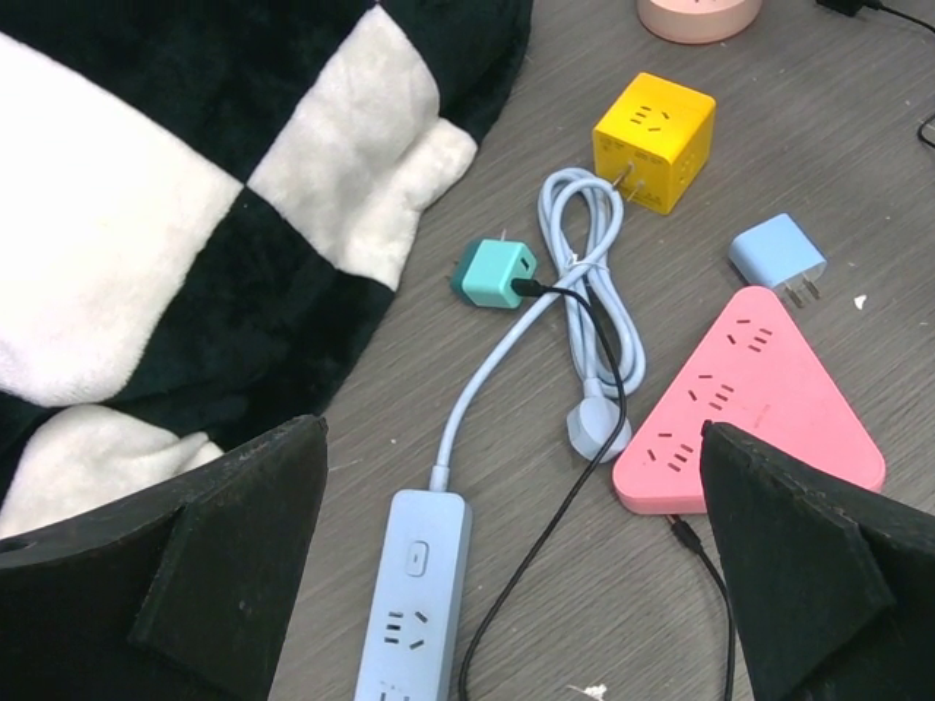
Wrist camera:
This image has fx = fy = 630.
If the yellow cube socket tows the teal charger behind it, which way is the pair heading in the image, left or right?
right
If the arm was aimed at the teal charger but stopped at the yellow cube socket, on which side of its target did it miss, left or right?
right
